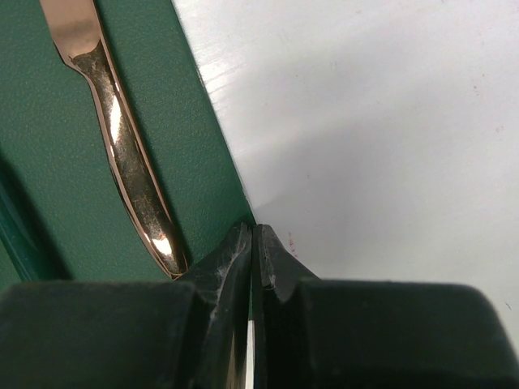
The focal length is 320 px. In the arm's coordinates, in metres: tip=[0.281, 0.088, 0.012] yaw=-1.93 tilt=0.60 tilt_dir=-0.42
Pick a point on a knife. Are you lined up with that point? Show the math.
Knife: pixel (122, 146)
Going straight down, the gripper lands at: (252, 232)
Gap right in the picture ≈ -0.054 m
Gap up in the picture ≈ 0.041 m
Picture right, in the arm's axes = (cos(yaw), sin(yaw)) = (cos(-1.93), sin(-1.93)) = (-0.352, -0.936)
Picture up, in the arm's axes = (-sin(yaw), cos(yaw)) = (0.936, -0.352)
Move = gap right × picture right + gap up × picture up = -0.054 × (-0.352, -0.936) + 0.041 × (0.936, -0.352) = (0.057, 0.036) m
Goal = tip + move = (0.281, 0.088) + (0.057, 0.036) = (0.338, 0.124) m
Distance to move = √(0.057² + 0.036²) = 0.067 m
Lined up (within 0.02 m)? 0.067 ≥ 0.02, so no
